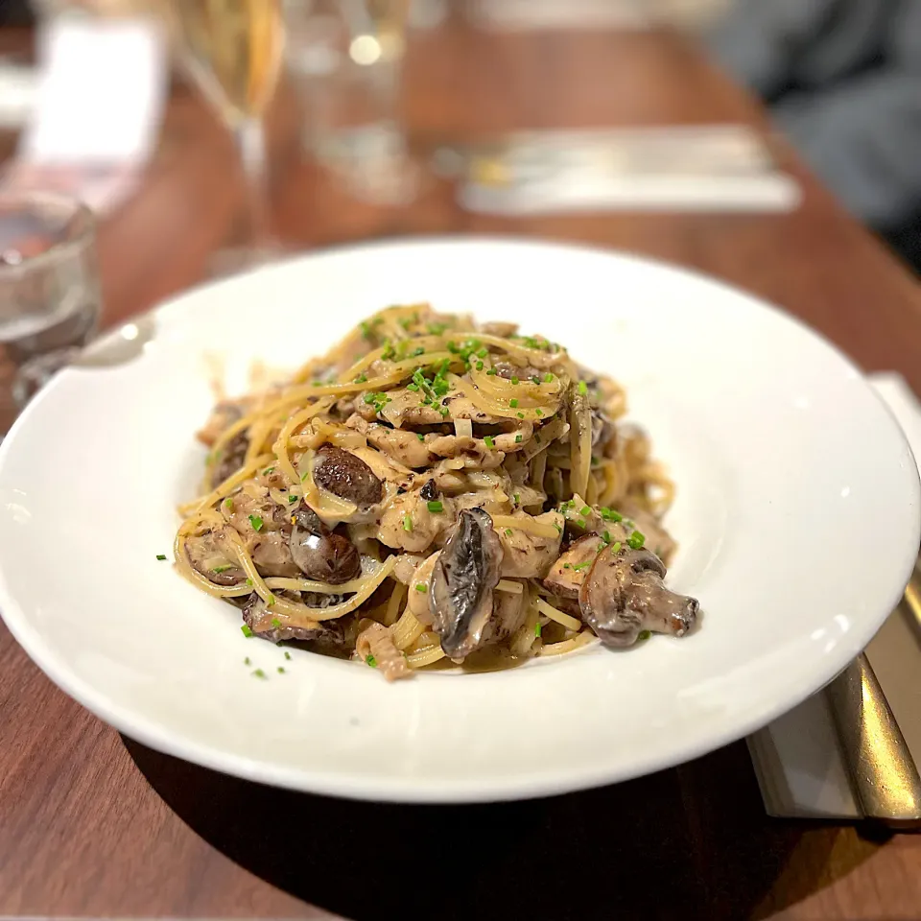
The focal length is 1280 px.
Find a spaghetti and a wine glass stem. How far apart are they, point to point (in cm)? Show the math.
Spaghetti: pixel (431, 500), depth ≈ 37.0 cm
Wine glass stem: pixel (254, 180), depth ≈ 60.4 cm
Difference in the image plane ≈ 16.9 cm
Depth difference = 60.4 − 37.0 = 23.4 cm
Total distance = √(difference in the image plane² + depth difference²) = √(16.9² + 23.4²) = 28.9 cm
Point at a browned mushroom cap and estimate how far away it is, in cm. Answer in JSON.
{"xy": [465, 583], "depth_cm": 35.3}
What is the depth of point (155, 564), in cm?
37.3
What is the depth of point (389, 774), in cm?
29.8
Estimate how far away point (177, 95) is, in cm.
84.5
